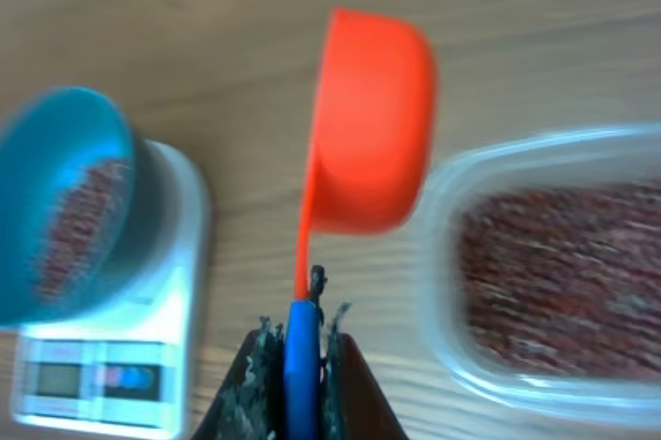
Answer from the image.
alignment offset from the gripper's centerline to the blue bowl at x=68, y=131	left: 19.9 centimeters, then down: 7.5 centimeters
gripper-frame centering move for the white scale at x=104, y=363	left: 15.8 centimeters, then down: 21.8 centimeters
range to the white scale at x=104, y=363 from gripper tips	34.5 centimeters
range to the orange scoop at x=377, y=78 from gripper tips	6.6 centimeters
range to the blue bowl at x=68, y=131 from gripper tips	38.1 centimeters
